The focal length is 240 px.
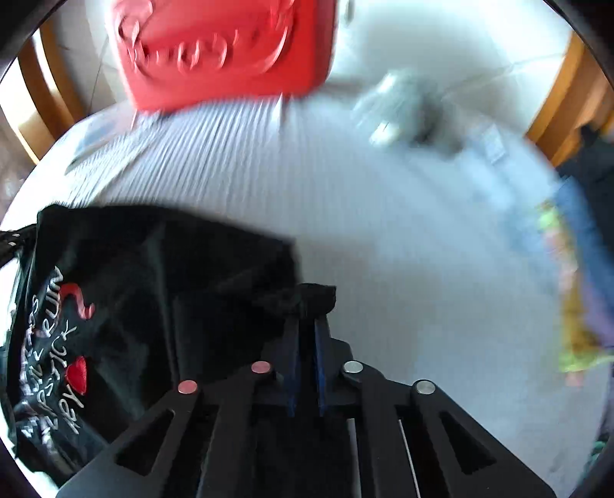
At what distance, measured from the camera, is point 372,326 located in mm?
155

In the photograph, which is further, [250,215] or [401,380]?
[250,215]

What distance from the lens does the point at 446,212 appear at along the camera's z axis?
0.648 ft

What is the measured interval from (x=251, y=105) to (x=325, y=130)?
11.9 centimetres

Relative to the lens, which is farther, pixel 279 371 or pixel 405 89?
pixel 405 89

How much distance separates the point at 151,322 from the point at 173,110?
285 mm

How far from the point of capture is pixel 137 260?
0.175 metres

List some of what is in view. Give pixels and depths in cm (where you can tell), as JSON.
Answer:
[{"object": "red case", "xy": [222, 50]}, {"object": "grey soft toy", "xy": [407, 111], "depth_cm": 19.0}, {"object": "T-shirt", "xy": [160, 291]}]

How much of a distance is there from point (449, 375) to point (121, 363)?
25.7 cm

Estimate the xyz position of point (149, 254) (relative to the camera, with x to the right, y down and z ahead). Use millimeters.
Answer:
(-136, -3, 175)

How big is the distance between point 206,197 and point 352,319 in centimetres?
16.4

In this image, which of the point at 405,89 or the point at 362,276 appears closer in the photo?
the point at 362,276

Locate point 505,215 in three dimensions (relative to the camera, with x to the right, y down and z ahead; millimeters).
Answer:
(234, -49, 200)

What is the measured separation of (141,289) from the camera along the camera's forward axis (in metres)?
0.165

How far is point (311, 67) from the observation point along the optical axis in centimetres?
20.1

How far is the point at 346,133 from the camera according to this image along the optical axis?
0.790ft

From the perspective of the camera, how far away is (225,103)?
276 mm

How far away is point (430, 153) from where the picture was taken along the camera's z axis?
0.761 feet
